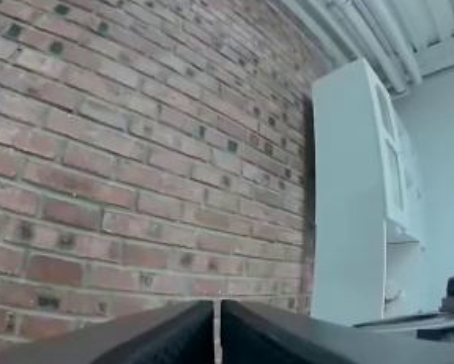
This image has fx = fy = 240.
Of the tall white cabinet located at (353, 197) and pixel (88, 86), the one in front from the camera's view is pixel (88, 86).
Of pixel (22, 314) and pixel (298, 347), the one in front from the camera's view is pixel (298, 347).
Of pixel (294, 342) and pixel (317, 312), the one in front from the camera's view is pixel (294, 342).
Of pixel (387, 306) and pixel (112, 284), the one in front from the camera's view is pixel (112, 284).
